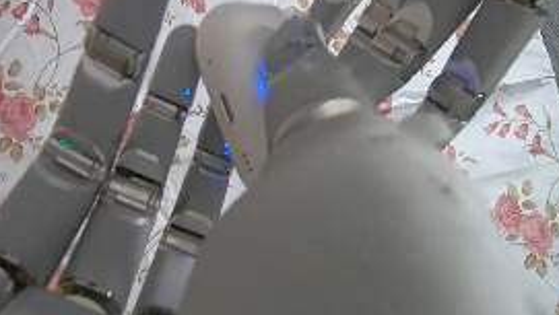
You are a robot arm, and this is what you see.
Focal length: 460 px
The spot at (x=551, y=73) lies at roughly 80 cm from the camera.
The depth of the spot at (x=448, y=106) is 19 cm.
The spot at (x=469, y=97) has a depth from the camera of 19 cm.
Weighing the spot at (x=458, y=52) against the spot at (x=17, y=54) for camera distance, the nearer is the spot at (x=458, y=52).
Of the spot at (x=494, y=27) and the spot at (x=545, y=64), the one farther from the camera is the spot at (x=545, y=64).
In the real scene, the spot at (x=17, y=54) and the spot at (x=545, y=64) are separated by 78 cm, point to point.
Measured in 3D, the distance from the spot at (x=469, y=97) to the spot at (x=551, y=73) is 70 cm.
